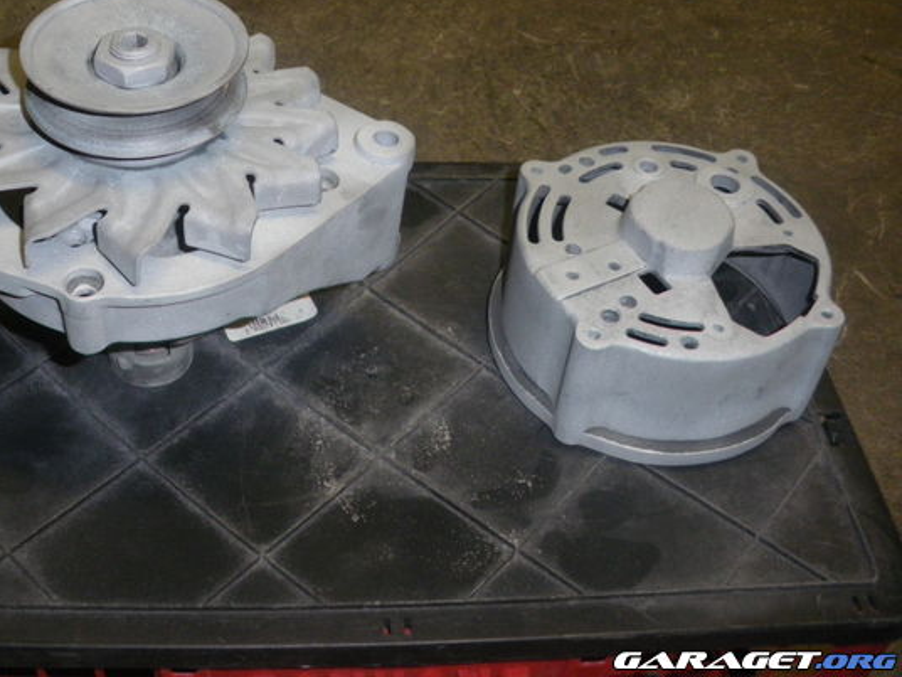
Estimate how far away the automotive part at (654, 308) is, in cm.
46.1
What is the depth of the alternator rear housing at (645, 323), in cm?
46.1
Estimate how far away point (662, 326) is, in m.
0.423
